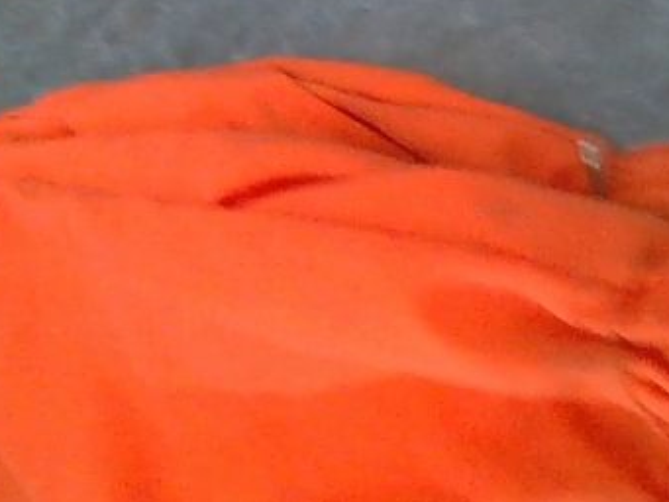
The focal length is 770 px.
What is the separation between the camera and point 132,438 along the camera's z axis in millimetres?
293

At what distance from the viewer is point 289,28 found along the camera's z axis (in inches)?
10.96

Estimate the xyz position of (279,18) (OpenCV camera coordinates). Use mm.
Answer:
(-20, -85, 281)

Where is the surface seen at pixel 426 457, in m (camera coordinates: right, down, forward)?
(0.025, 0.057, 0.210)

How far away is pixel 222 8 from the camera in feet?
0.983

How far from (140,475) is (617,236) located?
0.210 meters

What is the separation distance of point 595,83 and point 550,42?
0.74 inches

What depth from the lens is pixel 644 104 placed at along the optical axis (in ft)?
0.658

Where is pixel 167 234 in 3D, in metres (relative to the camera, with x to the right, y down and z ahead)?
(-0.052, -0.005, 0.243)

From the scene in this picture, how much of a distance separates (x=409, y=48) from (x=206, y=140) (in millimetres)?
71

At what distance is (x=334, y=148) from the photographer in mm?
201

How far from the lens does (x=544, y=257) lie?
6.01 inches

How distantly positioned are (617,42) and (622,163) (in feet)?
0.140

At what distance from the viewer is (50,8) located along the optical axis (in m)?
0.374

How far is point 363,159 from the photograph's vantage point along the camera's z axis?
0.633 ft

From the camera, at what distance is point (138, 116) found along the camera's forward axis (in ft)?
0.953

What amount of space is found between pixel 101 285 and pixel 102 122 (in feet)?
0.218

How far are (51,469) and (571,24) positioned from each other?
9.93 inches
